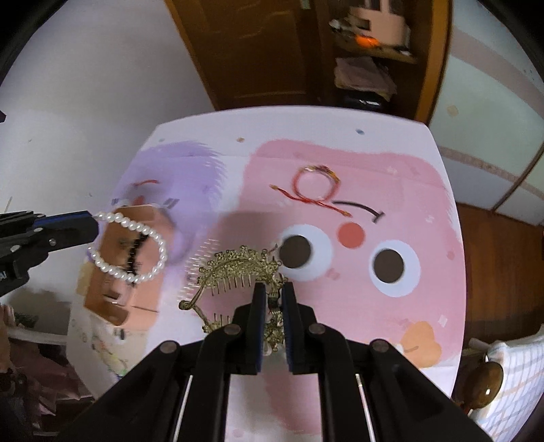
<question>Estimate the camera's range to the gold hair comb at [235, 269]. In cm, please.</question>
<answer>13.3 centimetres</answer>
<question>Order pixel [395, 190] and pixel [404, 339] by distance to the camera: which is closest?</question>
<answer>pixel [404, 339]</answer>
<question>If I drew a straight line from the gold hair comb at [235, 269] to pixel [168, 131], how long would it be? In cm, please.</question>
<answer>46.8 centimetres</answer>
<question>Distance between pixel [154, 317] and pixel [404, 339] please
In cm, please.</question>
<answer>30.4 centimetres</answer>
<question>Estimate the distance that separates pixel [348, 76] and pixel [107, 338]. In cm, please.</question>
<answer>120.9 centimetres</answer>
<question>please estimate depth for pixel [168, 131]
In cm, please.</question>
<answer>42.7 centimetres</answer>
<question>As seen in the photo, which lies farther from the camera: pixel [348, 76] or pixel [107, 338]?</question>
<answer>pixel [348, 76]</answer>
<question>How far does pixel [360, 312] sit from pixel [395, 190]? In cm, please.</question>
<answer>17.1 centimetres</answer>
